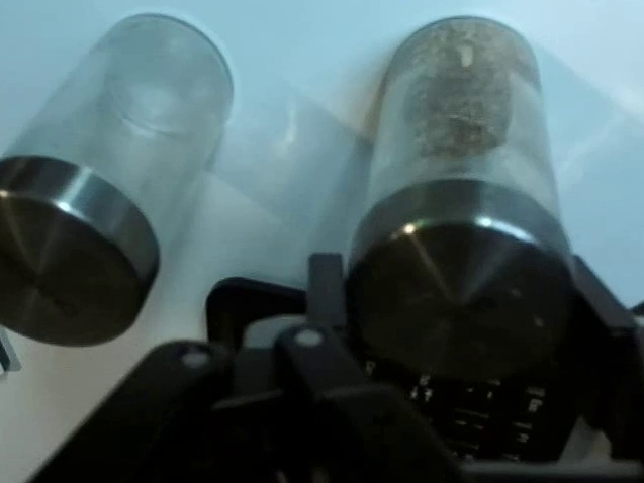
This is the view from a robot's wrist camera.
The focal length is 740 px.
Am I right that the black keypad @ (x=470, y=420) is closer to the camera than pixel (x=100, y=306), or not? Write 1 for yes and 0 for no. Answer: 0
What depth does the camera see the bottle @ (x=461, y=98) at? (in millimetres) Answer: Roughly 168 mm from the viewpoint.
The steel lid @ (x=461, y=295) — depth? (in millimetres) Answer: Its depth is about 140 mm.
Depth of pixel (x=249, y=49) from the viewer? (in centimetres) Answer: It's roughly 21.4 cm from the lens.
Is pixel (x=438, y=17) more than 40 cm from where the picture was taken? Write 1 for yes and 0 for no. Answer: 0
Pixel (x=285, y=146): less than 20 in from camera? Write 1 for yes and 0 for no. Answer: 1
